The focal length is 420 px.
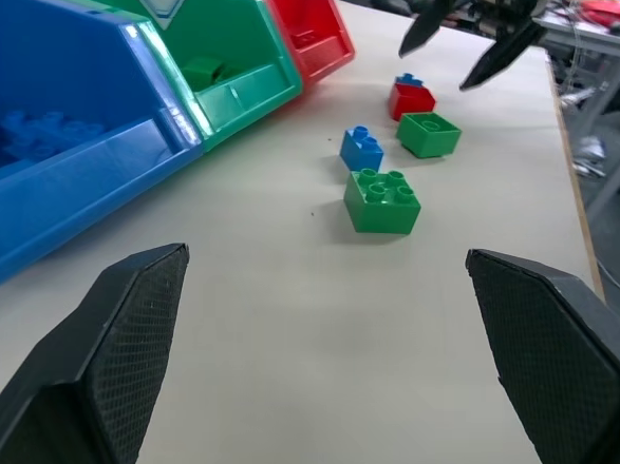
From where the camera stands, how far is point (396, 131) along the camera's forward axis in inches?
13.39

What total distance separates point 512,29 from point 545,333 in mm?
355

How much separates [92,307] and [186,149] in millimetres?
142

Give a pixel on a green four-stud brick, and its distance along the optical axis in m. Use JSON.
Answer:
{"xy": [383, 200], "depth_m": 0.219}

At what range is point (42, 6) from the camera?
0.198 m

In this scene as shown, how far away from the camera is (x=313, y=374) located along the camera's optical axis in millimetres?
149

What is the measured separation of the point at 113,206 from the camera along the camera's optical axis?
16.3 cm

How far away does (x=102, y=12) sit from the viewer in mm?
193

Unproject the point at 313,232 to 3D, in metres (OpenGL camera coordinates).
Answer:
(0.001, 0.000, -0.217)

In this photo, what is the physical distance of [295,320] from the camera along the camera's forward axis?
167 millimetres

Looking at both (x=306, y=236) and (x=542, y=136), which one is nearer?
(x=306, y=236)

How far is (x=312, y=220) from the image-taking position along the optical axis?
8.87 inches

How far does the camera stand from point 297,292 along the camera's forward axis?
0.591ft

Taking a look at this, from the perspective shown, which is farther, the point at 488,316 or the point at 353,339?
the point at 353,339

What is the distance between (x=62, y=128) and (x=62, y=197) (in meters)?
0.088

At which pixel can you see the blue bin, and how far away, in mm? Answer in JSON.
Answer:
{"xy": [58, 159], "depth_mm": 150}

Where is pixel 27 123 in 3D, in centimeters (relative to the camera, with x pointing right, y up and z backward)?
(-15.2, 5.9, -21.9)

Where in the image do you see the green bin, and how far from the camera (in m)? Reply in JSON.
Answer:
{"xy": [227, 54], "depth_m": 0.307}

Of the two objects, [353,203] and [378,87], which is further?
[378,87]

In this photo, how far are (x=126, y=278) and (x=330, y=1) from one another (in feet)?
1.243
